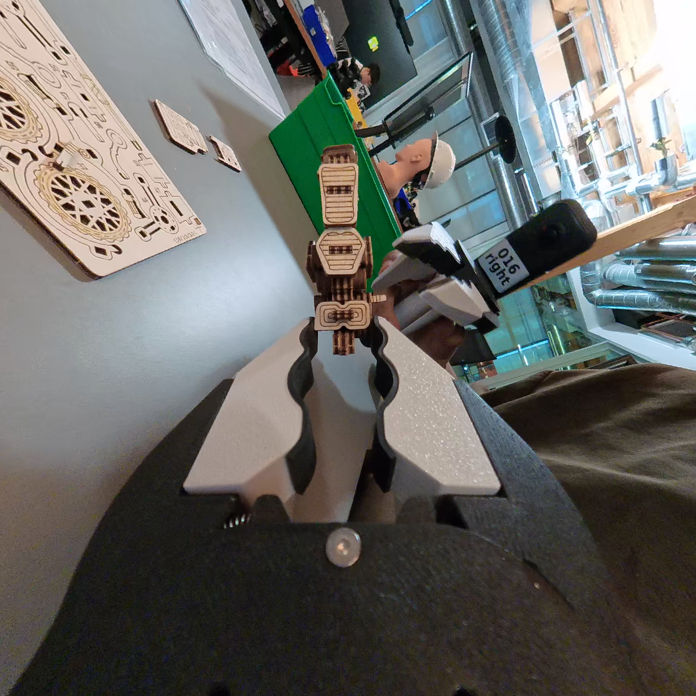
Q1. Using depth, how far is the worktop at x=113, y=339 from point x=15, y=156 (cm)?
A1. 7.3 cm

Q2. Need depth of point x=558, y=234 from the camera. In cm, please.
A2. 22.7 cm

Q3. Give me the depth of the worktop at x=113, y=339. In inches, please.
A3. 4.6 in

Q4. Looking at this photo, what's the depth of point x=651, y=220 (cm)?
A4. 226.9 cm

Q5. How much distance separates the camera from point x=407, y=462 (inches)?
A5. 2.7 in

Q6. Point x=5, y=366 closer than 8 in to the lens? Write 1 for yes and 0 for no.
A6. 1

